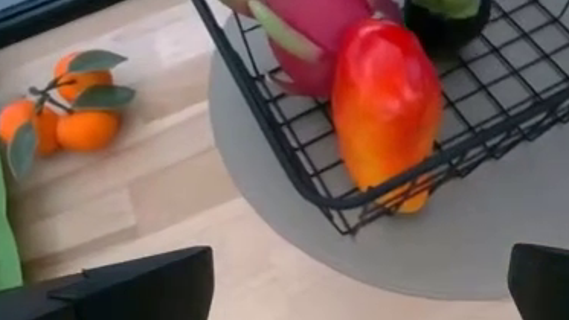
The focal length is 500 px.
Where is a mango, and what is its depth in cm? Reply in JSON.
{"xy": [386, 98], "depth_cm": 26.3}
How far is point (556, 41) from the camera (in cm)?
38.3
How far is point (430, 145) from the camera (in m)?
0.28
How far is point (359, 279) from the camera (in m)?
0.31
